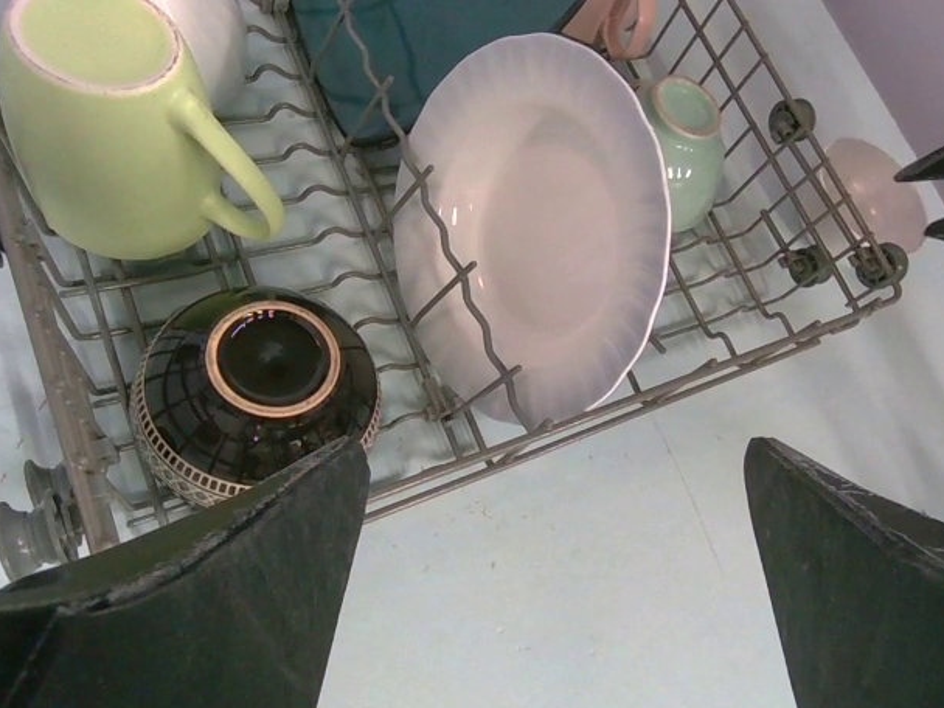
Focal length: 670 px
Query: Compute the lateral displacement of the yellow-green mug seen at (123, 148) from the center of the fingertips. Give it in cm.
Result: left 17.2 cm
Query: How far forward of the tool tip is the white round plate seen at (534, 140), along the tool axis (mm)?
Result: 209 mm
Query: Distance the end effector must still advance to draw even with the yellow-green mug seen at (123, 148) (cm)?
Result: 15.8 cm
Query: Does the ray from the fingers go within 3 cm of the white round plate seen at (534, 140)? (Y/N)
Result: N
